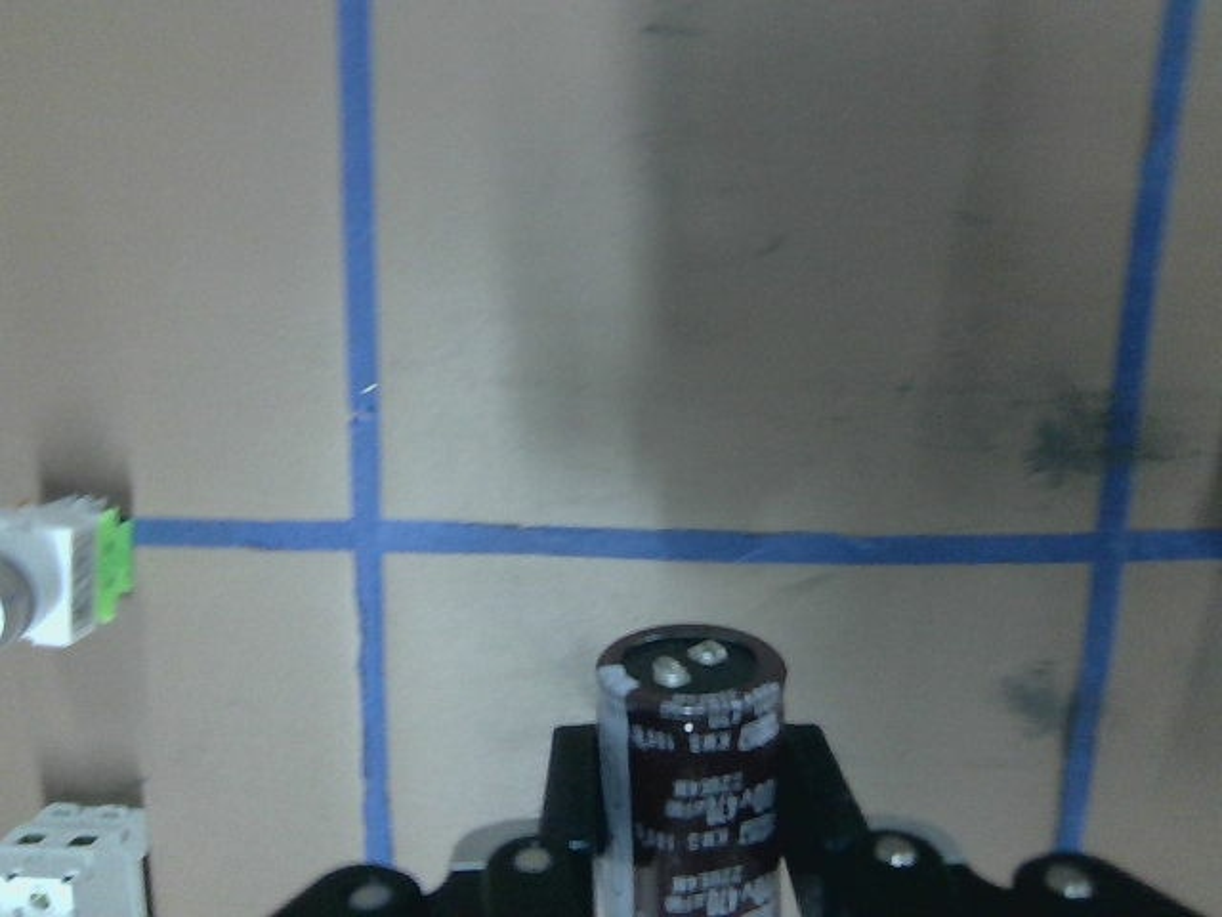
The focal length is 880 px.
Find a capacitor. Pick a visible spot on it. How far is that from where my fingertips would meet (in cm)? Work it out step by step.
Where the fingertips would meet: pixel (684, 778), depth: about 16.0 cm
Capacitor: pixel (690, 698), depth: about 13.2 cm
Forward = object depth - fingertip depth = 13.2 - 16.0 = -2.8 cm
Right of the fingertips: about -0.1 cm
Down from the fingertips: about -2.3 cm
Distance = sqrt(forward^2 + right^2 + down^2) = sqrt((-2.8)^2 + (-0.1)^2 + (-2.3)^2) = 3.6 cm
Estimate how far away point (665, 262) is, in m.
0.271
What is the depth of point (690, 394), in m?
0.279
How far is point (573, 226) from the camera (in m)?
0.269
